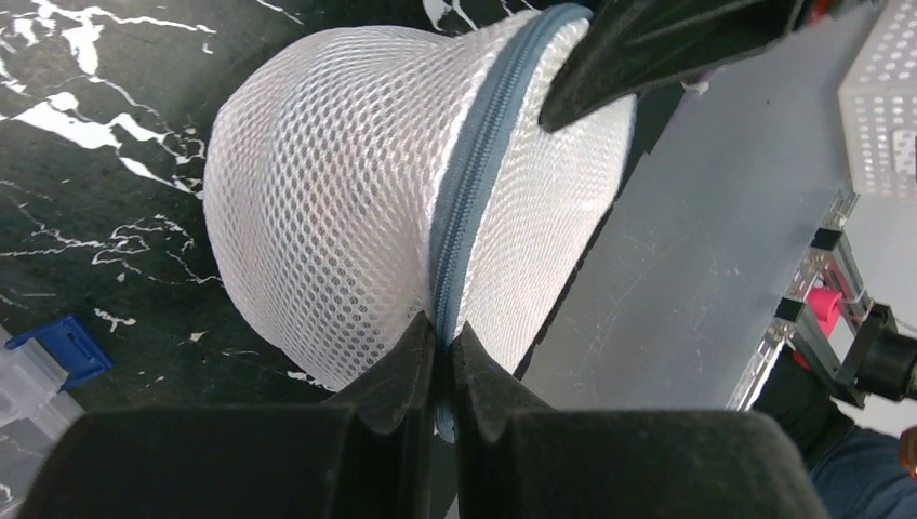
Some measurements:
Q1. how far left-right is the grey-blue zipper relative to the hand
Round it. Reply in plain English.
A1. 0.01m right to line up with the grey-blue zipper.

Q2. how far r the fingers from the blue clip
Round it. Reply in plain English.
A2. Roughly 0.15m.

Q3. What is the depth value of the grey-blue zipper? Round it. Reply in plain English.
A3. It's roughly 0.11m from the lens.

